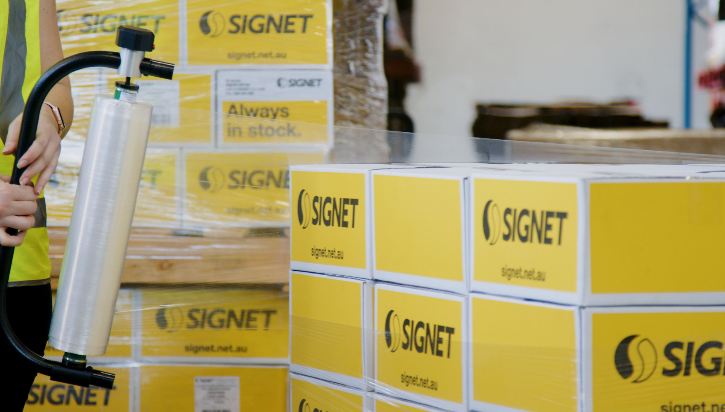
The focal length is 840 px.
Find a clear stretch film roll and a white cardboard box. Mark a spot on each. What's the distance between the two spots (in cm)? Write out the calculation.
Clear stretch film roll: pixel (101, 225), depth ≈ 162.0 cm
White cardboard box: pixel (420, 227), depth ≈ 182.9 cm
Gap in the image plane ≈ 63.4 cm
Depth gap = 182.9 − 162.0 = 20.9 cm
Total distance = √(gap in the image plane² + depth gap²) = √(63.4² + 20.9²) = 66.8 cm
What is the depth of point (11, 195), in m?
1.67
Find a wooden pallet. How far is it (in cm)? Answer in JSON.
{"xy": [196, 255], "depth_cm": 236.9}
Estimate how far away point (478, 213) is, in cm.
172.5
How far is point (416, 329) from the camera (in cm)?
182.5
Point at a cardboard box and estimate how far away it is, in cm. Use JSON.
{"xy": [214, 326], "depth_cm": 238.7}
